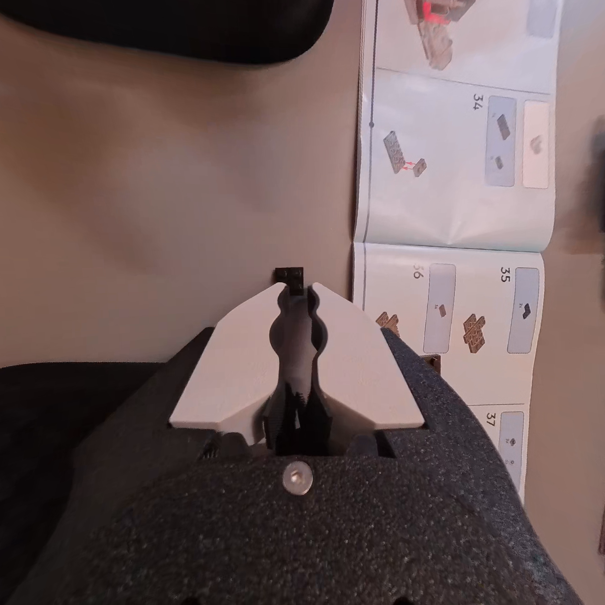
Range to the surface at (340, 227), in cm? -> 15.0
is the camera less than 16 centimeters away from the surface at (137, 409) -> yes
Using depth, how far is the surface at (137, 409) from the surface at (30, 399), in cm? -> 9.6
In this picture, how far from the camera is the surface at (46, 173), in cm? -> 13.0
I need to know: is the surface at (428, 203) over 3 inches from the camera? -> yes
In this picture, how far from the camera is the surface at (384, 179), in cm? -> 15.1
